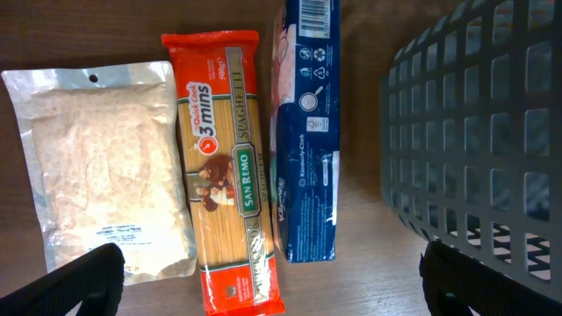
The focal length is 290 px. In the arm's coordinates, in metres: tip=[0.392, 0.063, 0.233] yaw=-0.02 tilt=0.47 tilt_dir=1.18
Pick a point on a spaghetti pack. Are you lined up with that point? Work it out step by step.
Spaghetti pack: pixel (212, 55)
Where the gripper would land: (243, 186)
Offset right in the image ~ -0.034 m
Offset up in the image ~ 0.136 m
Image right, in the arm's axes = (cos(yaw), sin(yaw)) = (cos(-0.02), sin(-0.02)) = (1.000, -0.020)
Image up, in the arm's axes = (-sin(yaw), cos(yaw)) = (0.020, 1.000)
Move = offset right * image right + offset up * image up = -0.034 * (1.000, -0.020) + 0.136 * (0.020, 1.000) = (-0.031, 0.137) m
Goal = tip + move = (0.392, 0.063) + (-0.031, 0.137) = (0.361, 0.200) m
Length of the move = sqrt((-0.031)**2 + 0.137**2) = 0.140 m
Lined up (within 0.02 m)? 0.140 >= 0.02, so no
